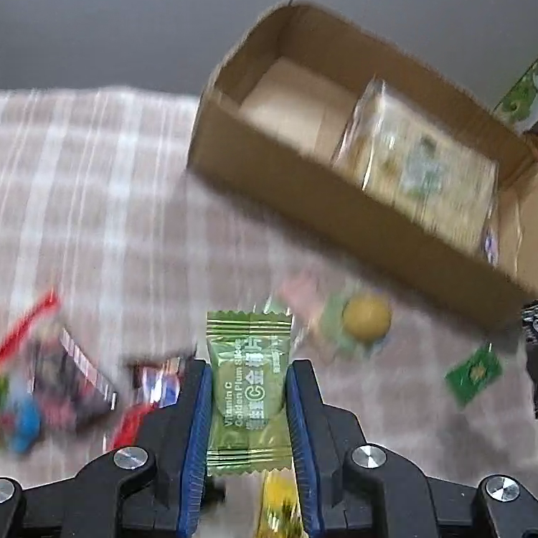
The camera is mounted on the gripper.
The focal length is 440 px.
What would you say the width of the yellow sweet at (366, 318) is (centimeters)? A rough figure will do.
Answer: 3
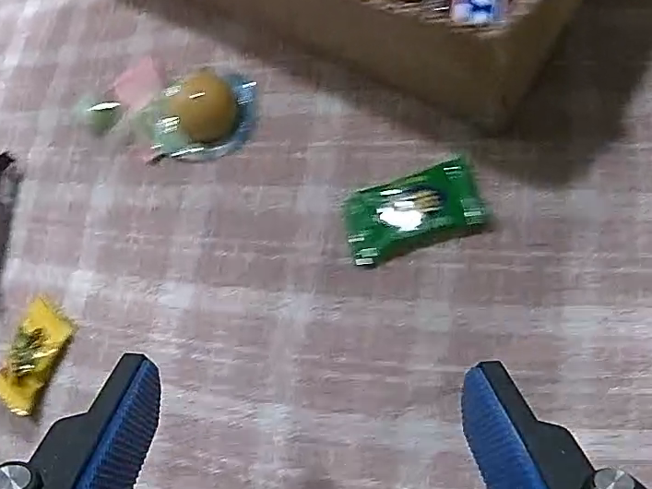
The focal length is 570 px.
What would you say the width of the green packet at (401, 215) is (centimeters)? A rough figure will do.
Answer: 2
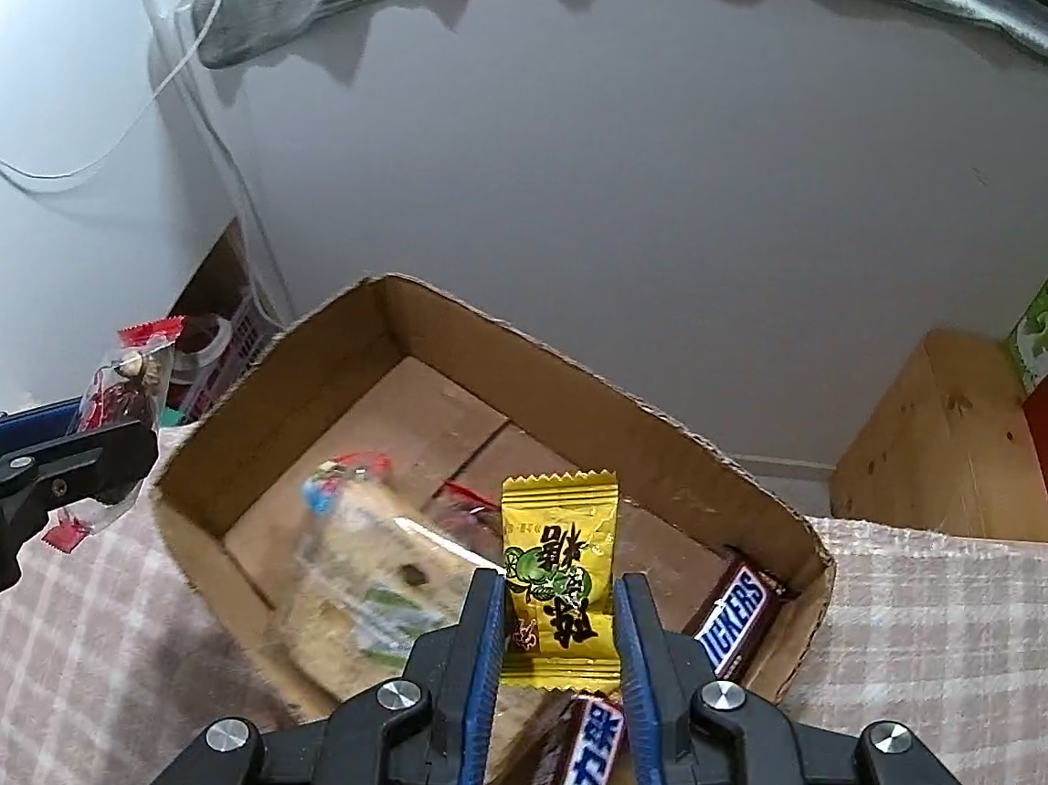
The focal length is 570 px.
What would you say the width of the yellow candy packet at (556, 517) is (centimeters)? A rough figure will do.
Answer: 2
